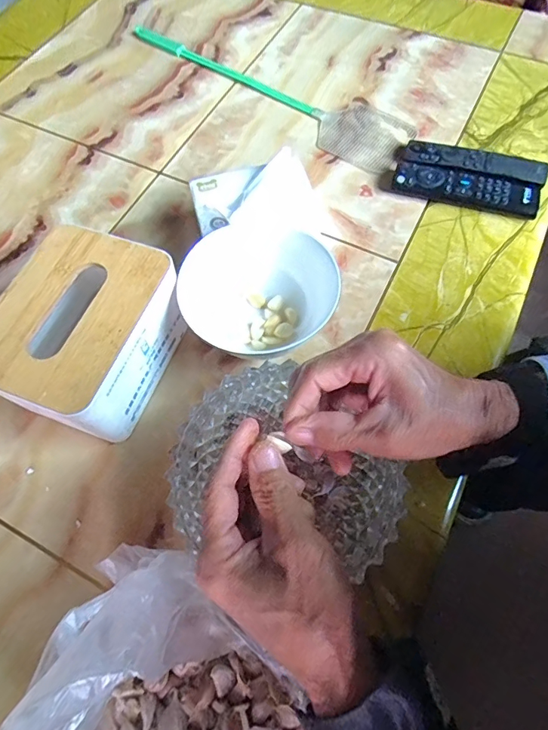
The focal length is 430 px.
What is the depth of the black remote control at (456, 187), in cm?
49.7
